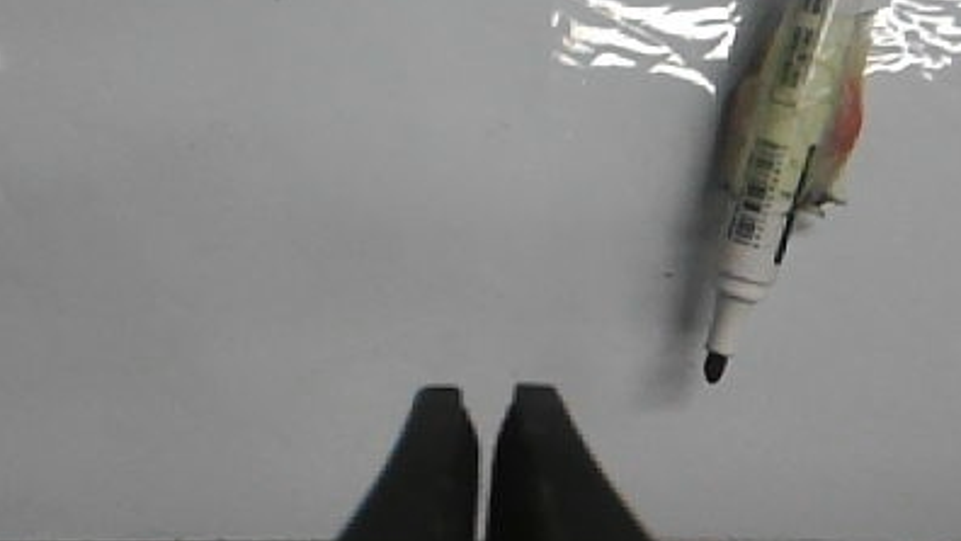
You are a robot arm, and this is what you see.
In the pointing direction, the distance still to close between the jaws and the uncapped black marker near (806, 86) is 14.1 cm.
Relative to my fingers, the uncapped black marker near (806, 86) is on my right.
